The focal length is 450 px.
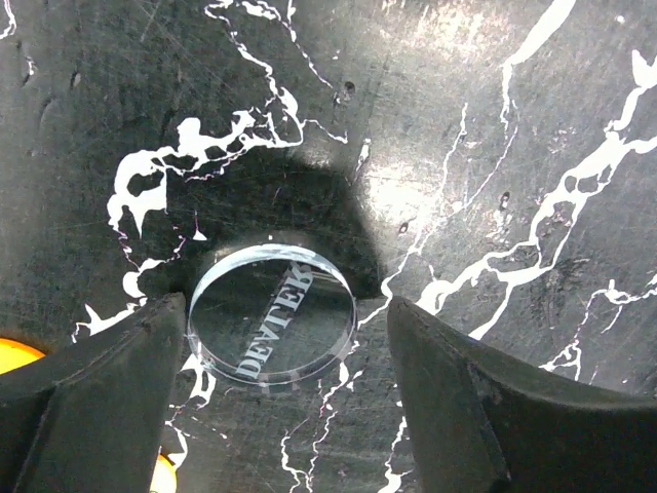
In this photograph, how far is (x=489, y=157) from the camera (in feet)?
0.463

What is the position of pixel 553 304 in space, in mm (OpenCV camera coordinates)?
(85, 22, 175)

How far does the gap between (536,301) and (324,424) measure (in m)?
0.097

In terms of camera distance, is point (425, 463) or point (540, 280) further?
point (540, 280)

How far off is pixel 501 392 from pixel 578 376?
15.2 centimetres

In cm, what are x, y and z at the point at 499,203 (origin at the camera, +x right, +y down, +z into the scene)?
(5.5, -1.4, 15.0)

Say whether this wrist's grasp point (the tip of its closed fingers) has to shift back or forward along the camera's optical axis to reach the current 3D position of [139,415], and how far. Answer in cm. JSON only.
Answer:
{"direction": "back", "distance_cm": 4.5}

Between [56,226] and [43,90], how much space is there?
3.9 cm

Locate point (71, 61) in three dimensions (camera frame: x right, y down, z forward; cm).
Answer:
(-6.5, -4.7, 10.7)

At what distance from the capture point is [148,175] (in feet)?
0.407

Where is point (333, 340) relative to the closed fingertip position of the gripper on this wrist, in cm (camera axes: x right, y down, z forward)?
(1.7, 1.5, 1.2)

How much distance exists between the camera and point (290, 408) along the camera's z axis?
0.585 feet

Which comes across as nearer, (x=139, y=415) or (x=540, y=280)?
(x=139, y=415)

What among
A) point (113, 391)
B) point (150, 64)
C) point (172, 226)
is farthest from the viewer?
point (172, 226)

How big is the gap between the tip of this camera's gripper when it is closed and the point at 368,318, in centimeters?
3.4

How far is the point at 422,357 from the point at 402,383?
2.2cm

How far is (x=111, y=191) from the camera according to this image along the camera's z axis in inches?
4.89

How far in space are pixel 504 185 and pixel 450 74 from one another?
0.041 metres

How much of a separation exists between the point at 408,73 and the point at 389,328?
7.9 cm

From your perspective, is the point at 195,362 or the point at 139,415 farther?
the point at 195,362

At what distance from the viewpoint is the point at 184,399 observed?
16.6 centimetres

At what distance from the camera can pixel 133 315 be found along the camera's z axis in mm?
115

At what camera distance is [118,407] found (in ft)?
0.298

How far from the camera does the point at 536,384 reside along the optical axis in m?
0.077

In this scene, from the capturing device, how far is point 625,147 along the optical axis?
5.83 inches

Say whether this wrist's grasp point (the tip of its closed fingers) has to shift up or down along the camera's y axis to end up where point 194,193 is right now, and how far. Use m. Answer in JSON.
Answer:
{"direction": "up", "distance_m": 0.035}

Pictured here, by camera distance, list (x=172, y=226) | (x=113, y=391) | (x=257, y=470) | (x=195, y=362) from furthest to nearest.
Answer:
1. (x=257, y=470)
2. (x=195, y=362)
3. (x=172, y=226)
4. (x=113, y=391)
